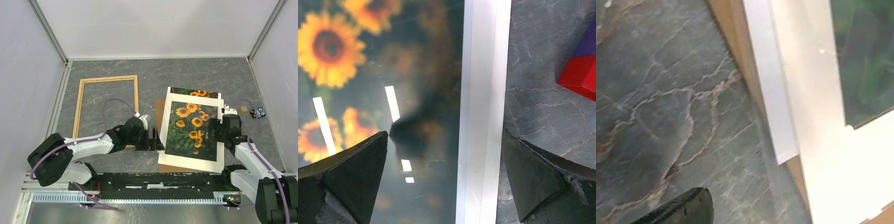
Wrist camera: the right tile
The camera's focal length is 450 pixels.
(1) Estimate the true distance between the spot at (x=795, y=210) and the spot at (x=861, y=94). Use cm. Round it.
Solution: 6 centimeters
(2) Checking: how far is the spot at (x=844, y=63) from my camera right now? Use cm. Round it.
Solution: 18 centimeters
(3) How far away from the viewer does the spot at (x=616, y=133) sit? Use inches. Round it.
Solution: 6 inches
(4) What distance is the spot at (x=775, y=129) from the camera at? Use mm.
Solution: 173 millimeters
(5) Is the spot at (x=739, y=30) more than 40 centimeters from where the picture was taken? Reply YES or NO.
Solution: NO
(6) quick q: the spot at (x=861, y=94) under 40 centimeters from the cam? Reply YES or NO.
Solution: YES
